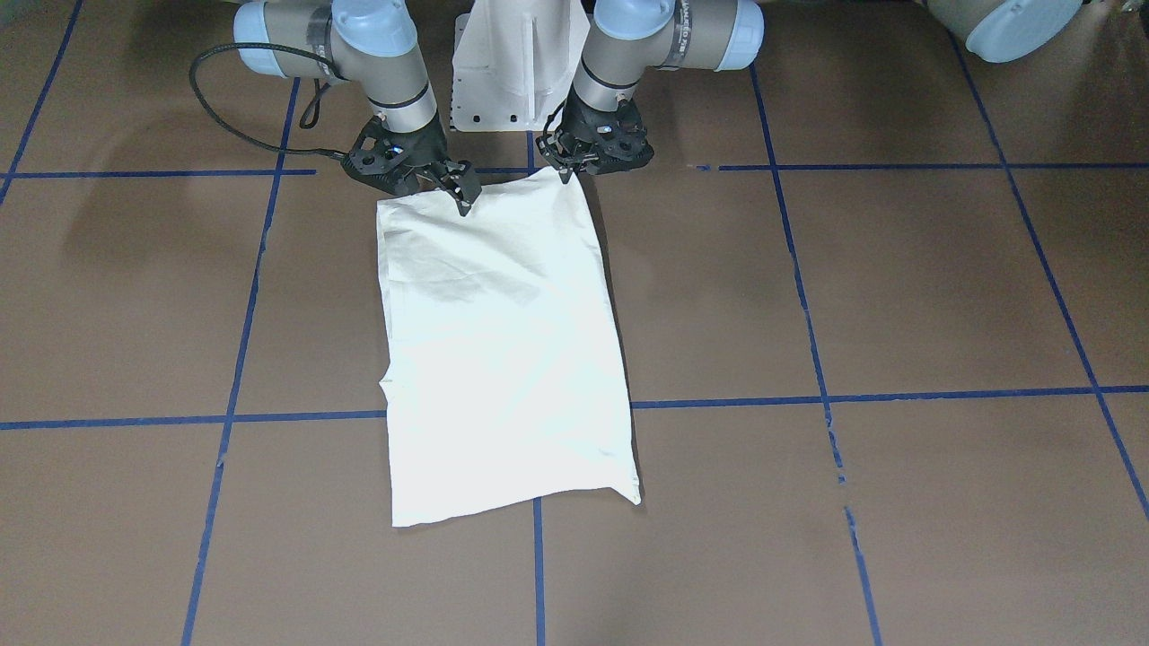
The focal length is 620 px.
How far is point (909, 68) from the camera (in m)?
1.13
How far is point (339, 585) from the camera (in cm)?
73.0
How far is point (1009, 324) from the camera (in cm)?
91.8
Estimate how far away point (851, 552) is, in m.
0.77
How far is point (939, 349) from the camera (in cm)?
89.4
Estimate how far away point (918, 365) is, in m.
0.89
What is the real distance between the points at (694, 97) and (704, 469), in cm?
64.5
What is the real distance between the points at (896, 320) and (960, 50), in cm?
61.7
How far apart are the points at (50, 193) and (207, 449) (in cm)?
50.3
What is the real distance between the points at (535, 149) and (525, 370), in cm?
38.9
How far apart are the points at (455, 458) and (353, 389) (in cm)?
17.4
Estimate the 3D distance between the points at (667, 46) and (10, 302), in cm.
94.4
